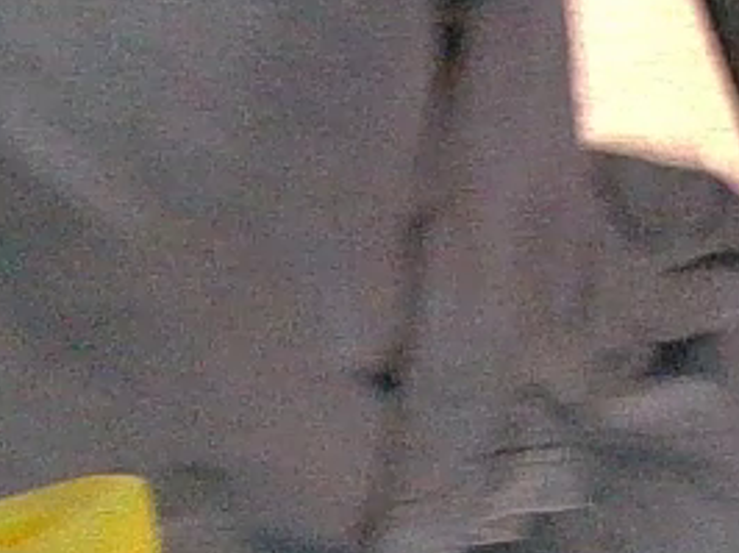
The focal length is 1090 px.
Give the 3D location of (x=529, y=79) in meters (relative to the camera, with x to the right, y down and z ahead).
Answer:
(0.055, -0.068, 0.363)

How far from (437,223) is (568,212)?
67 millimetres

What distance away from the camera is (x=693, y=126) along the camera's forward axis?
1.583 feet

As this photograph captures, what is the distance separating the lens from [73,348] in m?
0.291

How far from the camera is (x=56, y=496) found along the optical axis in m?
0.090

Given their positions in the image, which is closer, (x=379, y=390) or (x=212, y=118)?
(x=212, y=118)

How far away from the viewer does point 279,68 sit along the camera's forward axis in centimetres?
30.5

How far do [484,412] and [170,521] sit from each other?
0.424 ft

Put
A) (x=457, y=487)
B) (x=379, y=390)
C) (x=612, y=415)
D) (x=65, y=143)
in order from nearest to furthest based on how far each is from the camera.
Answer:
(x=65, y=143), (x=379, y=390), (x=457, y=487), (x=612, y=415)

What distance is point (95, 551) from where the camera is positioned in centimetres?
8.5

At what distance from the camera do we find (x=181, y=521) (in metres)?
0.325

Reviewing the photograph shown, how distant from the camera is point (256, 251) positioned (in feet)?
1.066

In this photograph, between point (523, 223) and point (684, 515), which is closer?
point (523, 223)

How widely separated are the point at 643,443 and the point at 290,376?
0.199 metres

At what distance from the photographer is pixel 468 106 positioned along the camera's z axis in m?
0.352

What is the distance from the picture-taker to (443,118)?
0.354m

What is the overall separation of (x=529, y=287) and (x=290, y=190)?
0.115m

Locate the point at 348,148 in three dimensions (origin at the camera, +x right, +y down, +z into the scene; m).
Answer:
(-0.006, -0.040, 0.334)

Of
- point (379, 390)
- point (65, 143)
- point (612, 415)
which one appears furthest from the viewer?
point (612, 415)

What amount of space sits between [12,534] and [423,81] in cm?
26.6

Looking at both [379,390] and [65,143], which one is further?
[379,390]

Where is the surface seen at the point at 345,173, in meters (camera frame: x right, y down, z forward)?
(-0.007, -0.032, 0.338)

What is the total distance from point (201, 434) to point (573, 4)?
0.214 meters
